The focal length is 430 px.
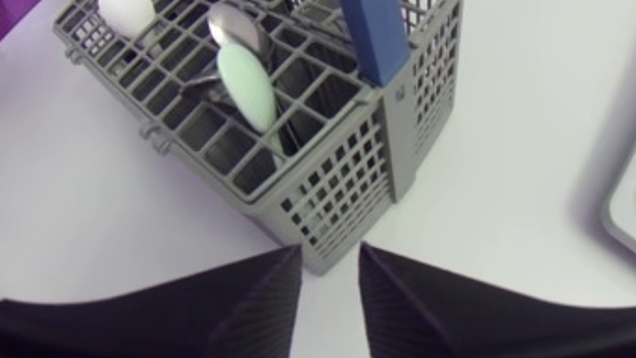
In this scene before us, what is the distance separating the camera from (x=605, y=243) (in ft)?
0.694

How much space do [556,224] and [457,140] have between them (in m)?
0.084

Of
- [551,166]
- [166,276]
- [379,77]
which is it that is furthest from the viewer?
[166,276]

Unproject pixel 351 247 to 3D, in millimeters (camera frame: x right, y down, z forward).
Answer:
(19, 40, 246)

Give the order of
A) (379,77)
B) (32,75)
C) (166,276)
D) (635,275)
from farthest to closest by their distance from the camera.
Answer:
(32,75) > (166,276) > (635,275) > (379,77)

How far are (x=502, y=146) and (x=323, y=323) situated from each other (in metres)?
0.156

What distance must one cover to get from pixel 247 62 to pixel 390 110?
61mm

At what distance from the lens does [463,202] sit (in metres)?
0.246

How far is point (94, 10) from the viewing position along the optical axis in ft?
0.726

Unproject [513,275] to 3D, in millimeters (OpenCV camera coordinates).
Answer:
(110, 57, 220)

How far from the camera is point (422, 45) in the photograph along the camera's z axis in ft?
0.523

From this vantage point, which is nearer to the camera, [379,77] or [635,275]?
[379,77]

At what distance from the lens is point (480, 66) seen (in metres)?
0.285

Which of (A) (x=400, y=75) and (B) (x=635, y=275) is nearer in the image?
(A) (x=400, y=75)

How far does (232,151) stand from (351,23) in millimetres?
62

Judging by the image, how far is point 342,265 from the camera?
246 millimetres

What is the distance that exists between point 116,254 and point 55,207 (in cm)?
9.1

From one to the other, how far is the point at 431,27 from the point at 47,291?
33.0 centimetres

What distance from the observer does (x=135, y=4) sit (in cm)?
18.6

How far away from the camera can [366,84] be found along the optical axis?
0.153 metres

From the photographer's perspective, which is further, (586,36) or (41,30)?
(41,30)

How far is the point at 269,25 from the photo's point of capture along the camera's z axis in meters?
0.183

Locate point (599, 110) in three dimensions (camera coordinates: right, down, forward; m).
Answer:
(0.197, -0.044, 0.248)
